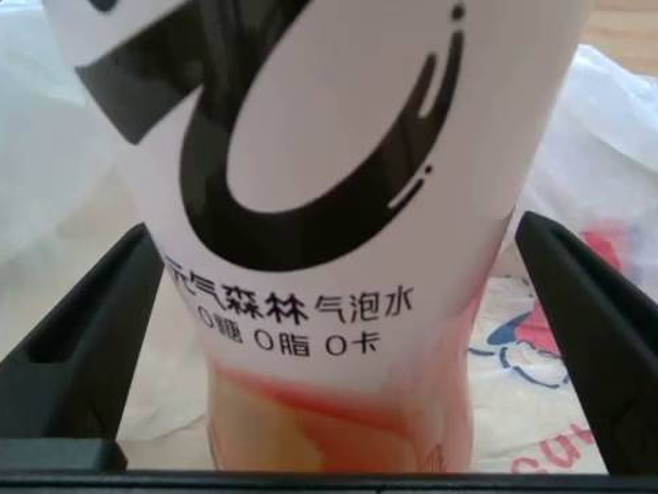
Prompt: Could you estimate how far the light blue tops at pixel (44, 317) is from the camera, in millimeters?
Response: no light blue tops visible

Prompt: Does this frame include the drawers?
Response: no

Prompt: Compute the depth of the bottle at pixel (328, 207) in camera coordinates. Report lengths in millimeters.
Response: about 50 millimeters

